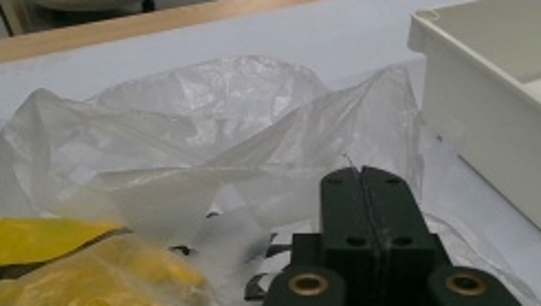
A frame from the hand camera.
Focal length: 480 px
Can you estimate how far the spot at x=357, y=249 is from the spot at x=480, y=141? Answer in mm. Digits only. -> 249
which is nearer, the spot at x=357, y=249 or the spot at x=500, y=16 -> spot at x=357, y=249
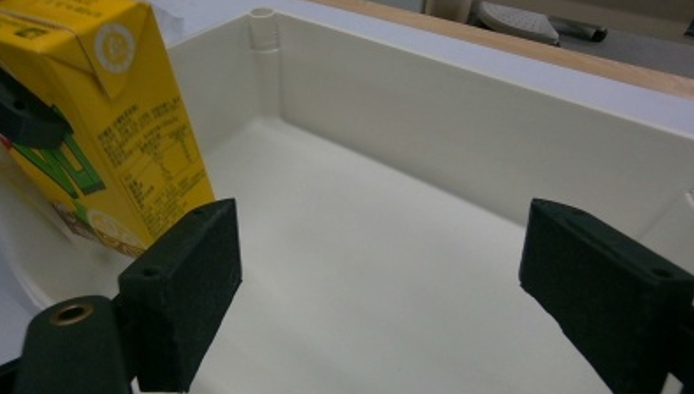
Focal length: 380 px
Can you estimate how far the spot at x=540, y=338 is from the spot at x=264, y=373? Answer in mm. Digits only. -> 130
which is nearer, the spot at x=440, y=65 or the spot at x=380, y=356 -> spot at x=380, y=356
